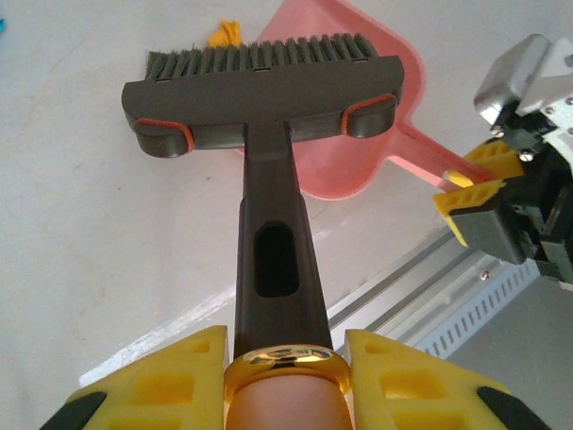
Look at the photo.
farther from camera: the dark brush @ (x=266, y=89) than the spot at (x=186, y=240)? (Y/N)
N.

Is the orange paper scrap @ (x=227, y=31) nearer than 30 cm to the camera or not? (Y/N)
Y.

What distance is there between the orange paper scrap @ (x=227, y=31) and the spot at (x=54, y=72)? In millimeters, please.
113 mm.

